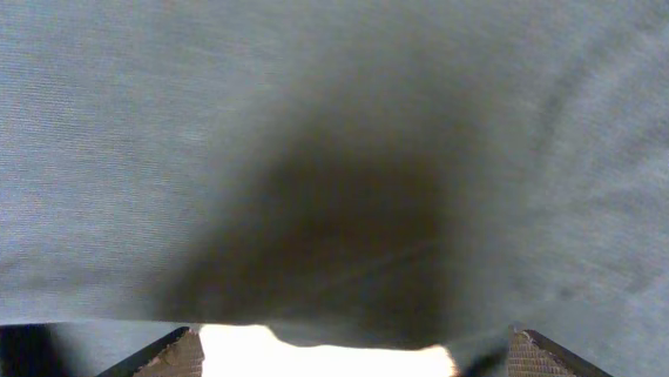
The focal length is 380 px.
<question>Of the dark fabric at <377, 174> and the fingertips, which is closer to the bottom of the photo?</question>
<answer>the fingertips</answer>
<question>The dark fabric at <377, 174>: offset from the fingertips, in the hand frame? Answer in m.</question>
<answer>right by 0.007 m, up by 0.028 m, forward by 0.051 m</answer>
